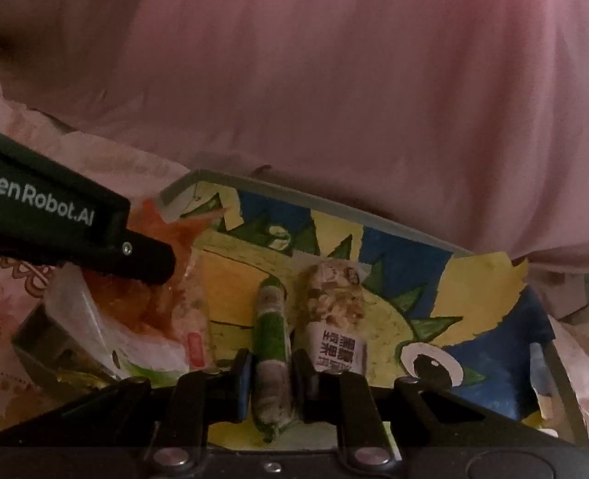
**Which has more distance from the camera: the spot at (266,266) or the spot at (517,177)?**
The spot at (517,177).

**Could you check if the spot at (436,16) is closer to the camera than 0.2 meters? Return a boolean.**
False

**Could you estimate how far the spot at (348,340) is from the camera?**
Roughly 0.187 meters.

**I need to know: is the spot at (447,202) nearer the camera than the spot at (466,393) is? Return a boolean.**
False

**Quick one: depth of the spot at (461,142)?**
Roughly 0.383 meters.

